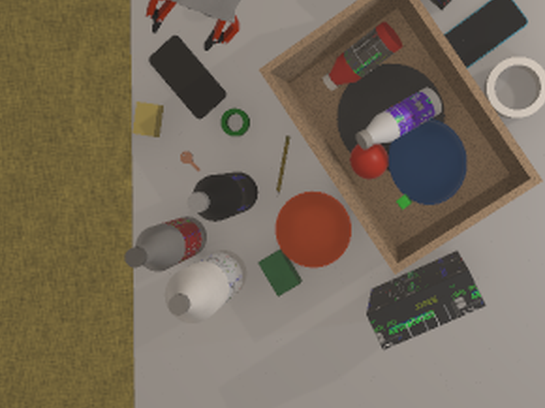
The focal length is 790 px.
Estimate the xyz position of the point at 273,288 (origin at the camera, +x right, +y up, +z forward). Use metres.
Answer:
(0.002, -0.151, 1.419)

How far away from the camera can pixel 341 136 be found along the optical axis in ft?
4.596

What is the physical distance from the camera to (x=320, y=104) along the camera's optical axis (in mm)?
1423

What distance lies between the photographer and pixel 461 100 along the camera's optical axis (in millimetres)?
1366

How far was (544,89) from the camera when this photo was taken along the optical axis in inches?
51.87

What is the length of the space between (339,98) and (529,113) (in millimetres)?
328

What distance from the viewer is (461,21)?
137.1 centimetres

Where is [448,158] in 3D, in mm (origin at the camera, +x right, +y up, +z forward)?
(301, 78, 1342)

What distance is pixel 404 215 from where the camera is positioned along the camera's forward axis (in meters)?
1.412

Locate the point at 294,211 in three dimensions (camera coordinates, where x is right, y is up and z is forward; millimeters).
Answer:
(40, -13, 1436)

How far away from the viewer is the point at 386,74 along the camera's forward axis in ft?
4.552

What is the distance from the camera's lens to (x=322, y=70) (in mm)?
1419

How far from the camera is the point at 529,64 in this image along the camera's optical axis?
1.319 metres
